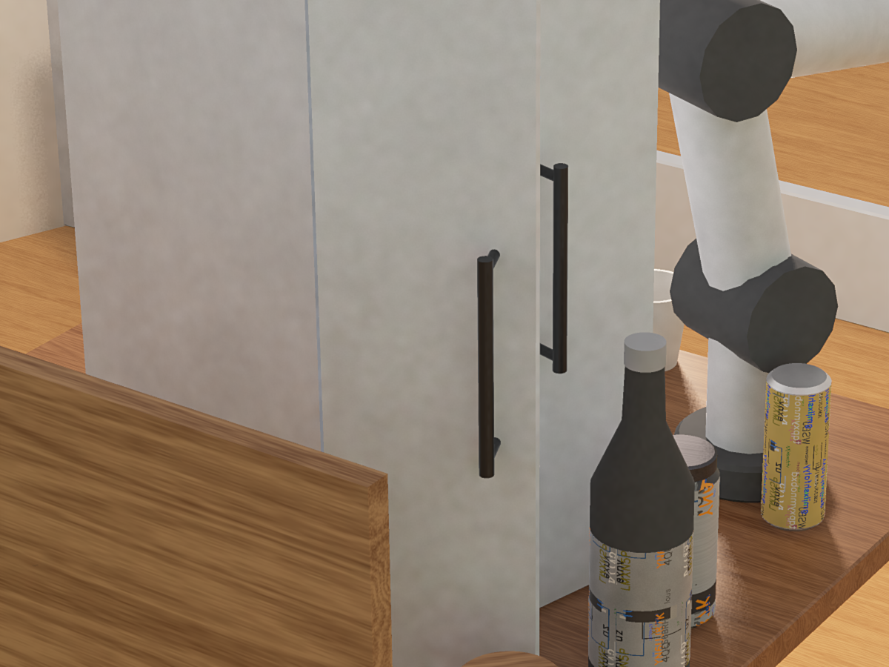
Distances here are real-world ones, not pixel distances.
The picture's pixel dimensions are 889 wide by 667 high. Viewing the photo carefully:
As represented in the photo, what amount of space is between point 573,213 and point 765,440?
0.327m

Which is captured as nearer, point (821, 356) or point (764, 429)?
point (764, 429)

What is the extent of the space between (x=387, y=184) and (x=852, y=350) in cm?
279.2

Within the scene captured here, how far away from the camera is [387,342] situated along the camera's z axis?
2.037 m

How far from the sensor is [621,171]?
7.184 feet

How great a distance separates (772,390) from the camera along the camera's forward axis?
2.358 meters

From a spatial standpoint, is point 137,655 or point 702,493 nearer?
point 137,655

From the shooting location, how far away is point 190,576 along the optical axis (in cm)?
180.8

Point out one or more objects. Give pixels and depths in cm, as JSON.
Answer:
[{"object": "can", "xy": [796, 446], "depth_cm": 236.6}]

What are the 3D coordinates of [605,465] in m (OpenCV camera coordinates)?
(0.116, 0.095, 2.085)

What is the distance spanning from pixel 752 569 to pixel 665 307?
35.5 cm

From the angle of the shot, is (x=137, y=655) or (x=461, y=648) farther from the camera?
(x=461, y=648)

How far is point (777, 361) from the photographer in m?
2.399

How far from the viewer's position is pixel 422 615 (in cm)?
213.1

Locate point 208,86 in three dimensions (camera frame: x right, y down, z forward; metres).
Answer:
(-0.169, -0.177, 2.070)

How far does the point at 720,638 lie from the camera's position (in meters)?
2.259

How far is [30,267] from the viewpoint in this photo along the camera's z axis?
5.013 metres

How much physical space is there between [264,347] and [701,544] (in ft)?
1.252
